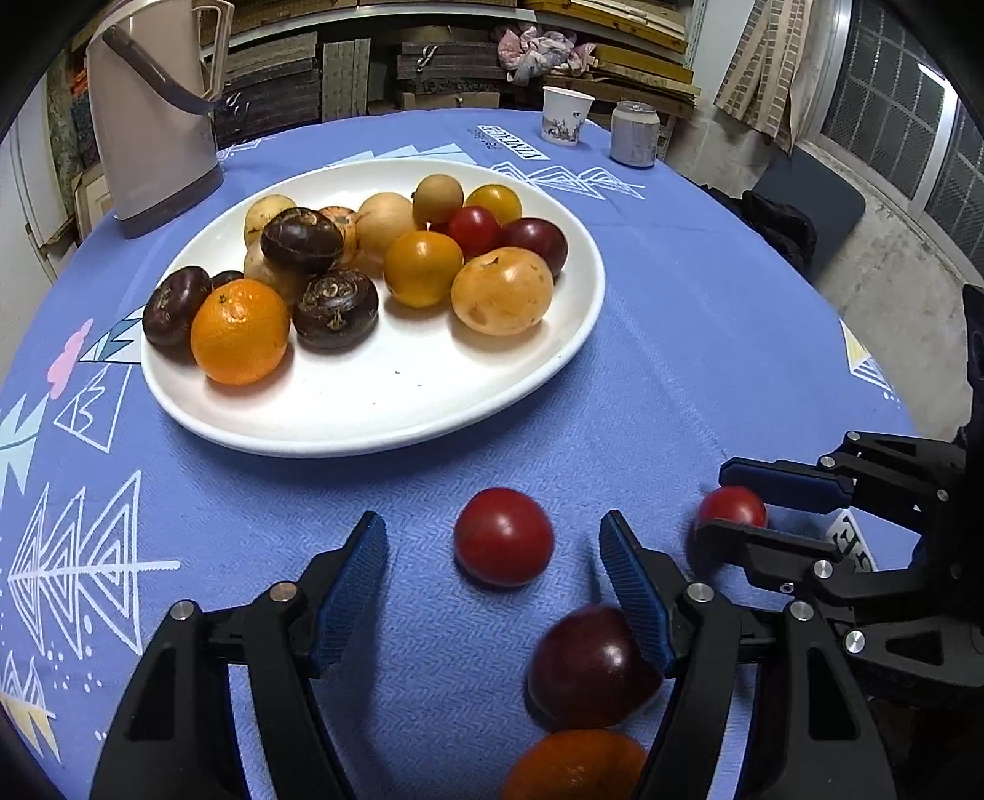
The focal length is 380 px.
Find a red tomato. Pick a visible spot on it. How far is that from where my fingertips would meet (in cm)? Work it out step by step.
Where the fingertips would meet: pixel (493, 517), depth ≈ 13.1 cm
Red tomato: pixel (503, 537), depth ≈ 10.6 cm
Forward = object depth - fingertip depth = 10.6 - 13.1 = -2.5 cm
Right of the fingertips ≈ 0.3 cm
Down from the fingertips ≈ 0.0 cm
Distance = √(forward² + right² + down²) = √((-2.5)² + 0.3² + 0.0²) = 2.5 cm
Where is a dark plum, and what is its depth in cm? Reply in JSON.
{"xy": [584, 668], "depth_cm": 8.3}
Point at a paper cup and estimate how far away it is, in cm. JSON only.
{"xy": [566, 117], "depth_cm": 38.2}
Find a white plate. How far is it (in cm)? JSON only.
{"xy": [380, 406], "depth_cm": 14.9}
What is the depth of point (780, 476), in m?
0.116
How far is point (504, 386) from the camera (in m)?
0.139
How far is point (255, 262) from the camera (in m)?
0.148
